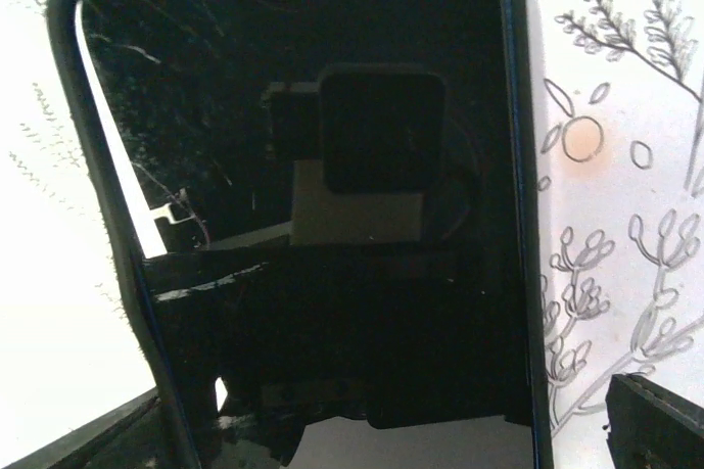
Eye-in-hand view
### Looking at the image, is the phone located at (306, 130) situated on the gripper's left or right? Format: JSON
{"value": "left"}

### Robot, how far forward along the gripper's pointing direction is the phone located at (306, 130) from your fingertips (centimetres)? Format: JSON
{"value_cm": 1.4}

